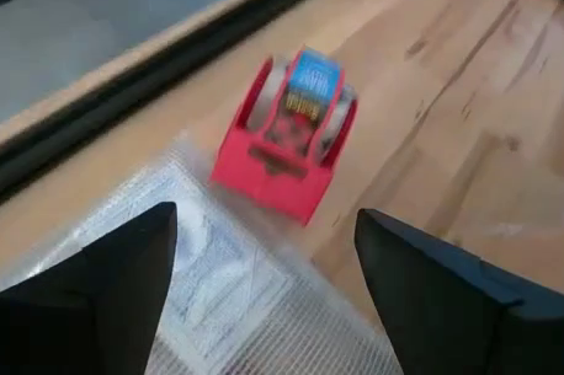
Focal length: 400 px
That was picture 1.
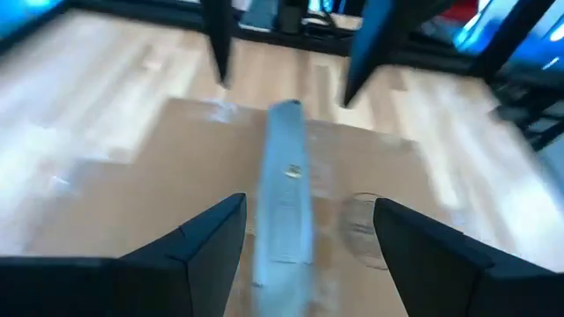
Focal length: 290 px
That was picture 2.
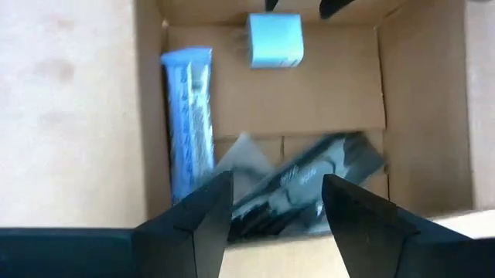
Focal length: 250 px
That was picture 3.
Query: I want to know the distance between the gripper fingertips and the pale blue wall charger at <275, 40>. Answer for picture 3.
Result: 14.4 cm
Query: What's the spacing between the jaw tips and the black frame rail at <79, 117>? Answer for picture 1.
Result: 16.3 cm
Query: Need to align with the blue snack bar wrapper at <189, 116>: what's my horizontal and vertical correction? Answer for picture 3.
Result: left by 5.9 cm; up by 0.5 cm
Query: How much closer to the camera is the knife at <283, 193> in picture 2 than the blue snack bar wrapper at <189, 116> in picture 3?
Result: 4.6 cm
